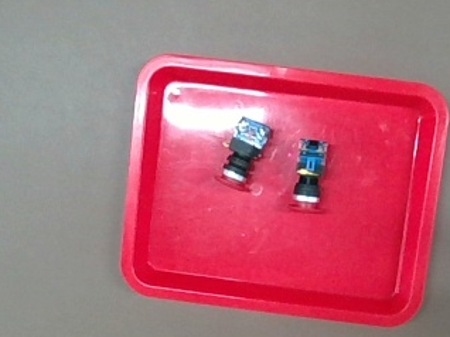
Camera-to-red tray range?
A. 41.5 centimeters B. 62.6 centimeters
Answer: B
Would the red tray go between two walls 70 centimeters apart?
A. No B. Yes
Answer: B
